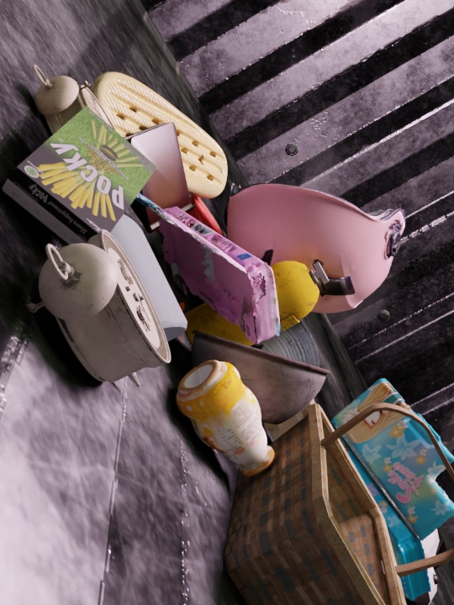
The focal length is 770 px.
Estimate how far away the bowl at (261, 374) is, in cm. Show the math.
Endpoints: (191, 343), (325, 383)
Physical size ≈ 14.1 cm
Size in pixels = √((325 − 191)² + (383 − 343)²) = 140 px
Distance = focal length × physical size ÷ size in pixels = 770 × 14.1 ÷ 140 = 77.5 cm
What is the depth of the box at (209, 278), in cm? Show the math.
Endpoints: (139, 199), (279, 323)
Physical size ≈ 19.6 cm
Size in pixels = √((279 − 139)² + (323 − 199)²) = 187 px
Distance = focal length × physical size ÷ size in pixels = 770 × 19.6 ÷ 187 = 80.7 cm
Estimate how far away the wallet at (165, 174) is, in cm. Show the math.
Endpoints: (134, 134), (157, 226)
Physical size ≈ 11.7 cm
Size in pixels = √((157 − 134)² + (226 − 134)²) = 95 px
Distance = focal length × physical size ÷ size in pixels = 770 × 11.7 ÷ 95 = 94.8 cm
